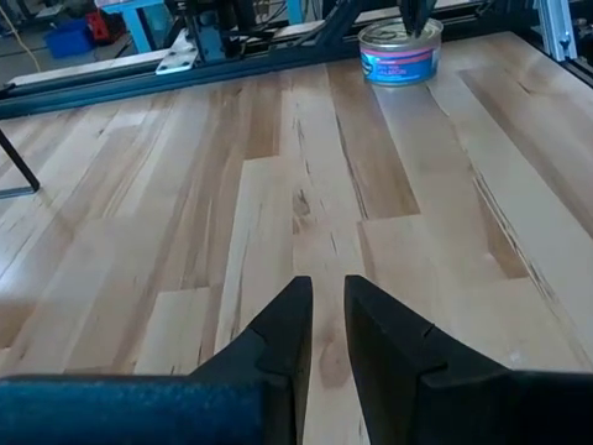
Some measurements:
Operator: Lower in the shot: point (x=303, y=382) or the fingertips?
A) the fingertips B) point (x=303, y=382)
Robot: B
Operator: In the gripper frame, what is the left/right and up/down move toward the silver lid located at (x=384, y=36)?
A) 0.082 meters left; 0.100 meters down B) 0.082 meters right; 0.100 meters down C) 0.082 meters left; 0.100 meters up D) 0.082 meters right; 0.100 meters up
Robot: D
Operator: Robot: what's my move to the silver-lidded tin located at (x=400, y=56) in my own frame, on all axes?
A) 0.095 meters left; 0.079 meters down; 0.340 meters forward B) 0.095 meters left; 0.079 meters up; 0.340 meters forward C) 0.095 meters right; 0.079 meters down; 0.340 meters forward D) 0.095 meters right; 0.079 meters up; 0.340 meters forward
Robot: D
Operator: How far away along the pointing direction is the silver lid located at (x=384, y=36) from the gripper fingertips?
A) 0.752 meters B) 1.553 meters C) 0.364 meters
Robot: C
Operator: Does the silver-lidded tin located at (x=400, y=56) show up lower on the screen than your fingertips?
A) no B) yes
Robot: A
